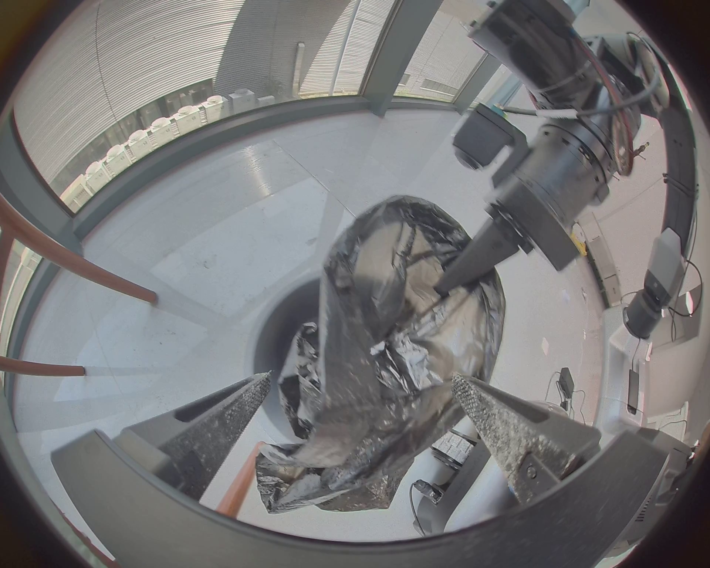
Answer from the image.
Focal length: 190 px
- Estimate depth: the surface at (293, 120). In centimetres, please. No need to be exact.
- approx. 58 centimetres
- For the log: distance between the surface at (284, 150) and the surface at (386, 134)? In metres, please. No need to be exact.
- approx. 0.51 metres
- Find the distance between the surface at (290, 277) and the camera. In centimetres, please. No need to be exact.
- approx. 44 centimetres
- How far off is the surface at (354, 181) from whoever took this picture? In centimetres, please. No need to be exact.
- approx. 59 centimetres
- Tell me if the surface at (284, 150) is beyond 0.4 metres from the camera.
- yep
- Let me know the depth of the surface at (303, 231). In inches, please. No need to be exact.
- approx. 19 inches
